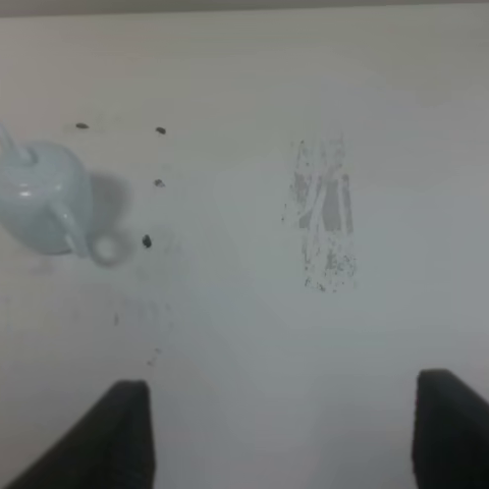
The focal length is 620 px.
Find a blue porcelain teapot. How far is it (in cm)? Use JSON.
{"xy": [40, 200], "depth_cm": 42.4}
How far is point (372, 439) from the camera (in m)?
0.381
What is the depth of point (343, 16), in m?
0.679
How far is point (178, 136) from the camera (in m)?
0.560
